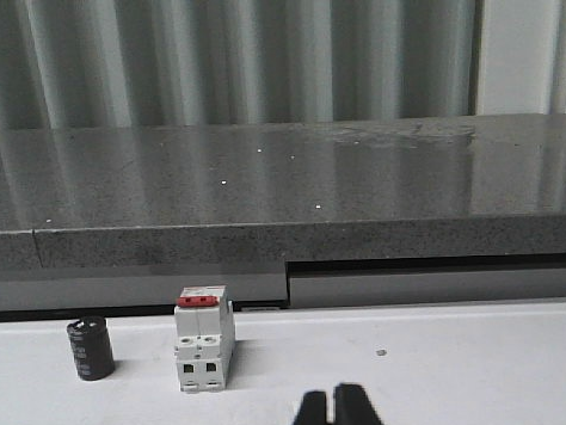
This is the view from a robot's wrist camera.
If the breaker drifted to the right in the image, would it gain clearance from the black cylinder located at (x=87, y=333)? Yes
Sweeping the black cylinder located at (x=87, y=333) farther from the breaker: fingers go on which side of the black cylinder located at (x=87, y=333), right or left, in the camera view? Right
